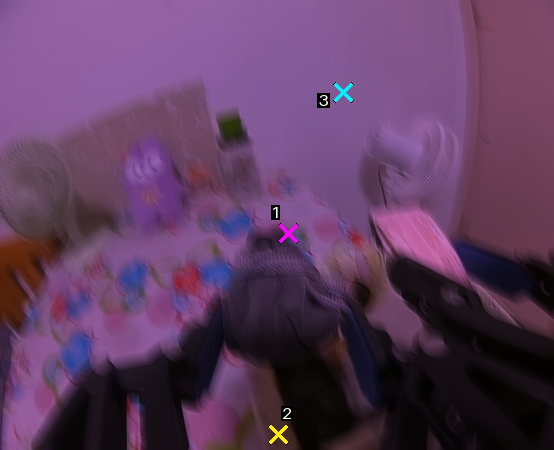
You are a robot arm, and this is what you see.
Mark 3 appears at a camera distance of 0.679 m.
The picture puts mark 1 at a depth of 0.436 m.
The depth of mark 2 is 0.108 m.
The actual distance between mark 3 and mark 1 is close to 0.516 m.
